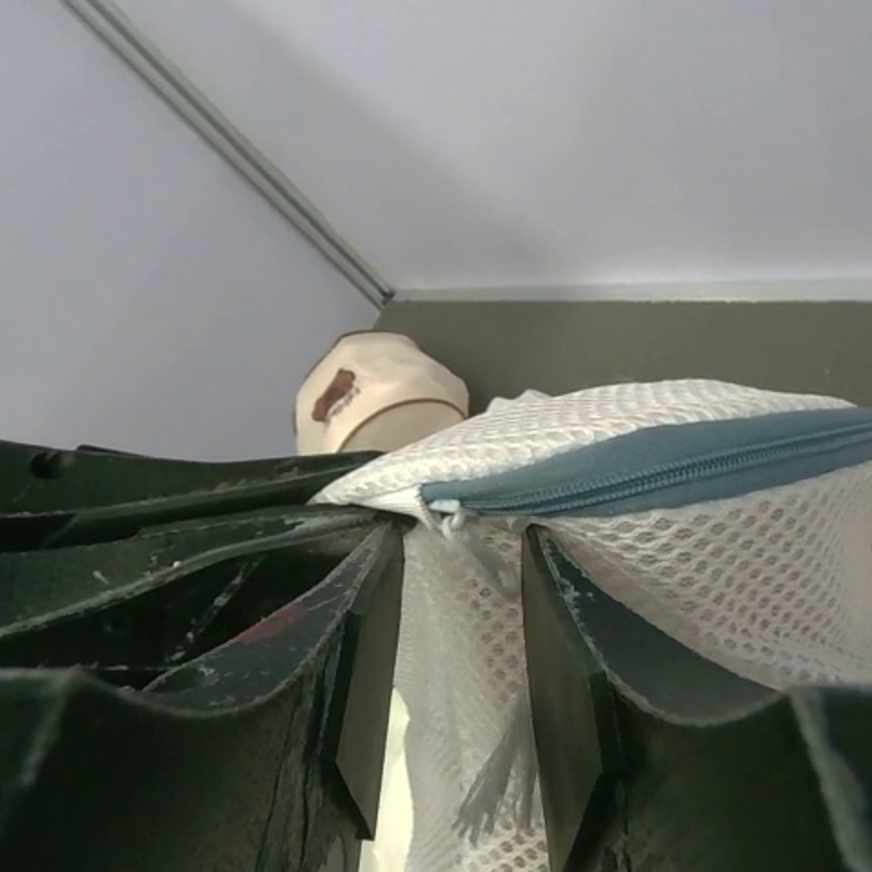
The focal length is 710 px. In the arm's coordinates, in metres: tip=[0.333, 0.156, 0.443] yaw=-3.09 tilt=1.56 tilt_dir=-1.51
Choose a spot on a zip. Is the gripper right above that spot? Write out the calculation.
Zip: pixel (662, 469)
Where the gripper would land: (461, 538)
Offset right in the picture ~ 0.042 m
Offset up in the picture ~ 0.004 m
Picture right, in the arm's axes = (cos(yaw), sin(yaw)) = (cos(-3.09), sin(-3.09)) = (-0.999, -0.052)
Picture up, in the arm's axes = (-sin(yaw), cos(yaw)) = (0.052, -0.999)
Move = offset right * picture right + offset up * picture up = 0.042 * (-0.999, -0.052) + 0.004 * (0.052, -0.999) = (-0.042, -0.006) m
Goal = tip + move = (0.333, 0.156) + (-0.042, -0.006) = (0.291, 0.150) m
Length of the move = sqrt((-0.042)**2 + (-0.006)**2) = 0.042 m
Lined up (within 0.02 m)? 0.042 >= 0.02, so no
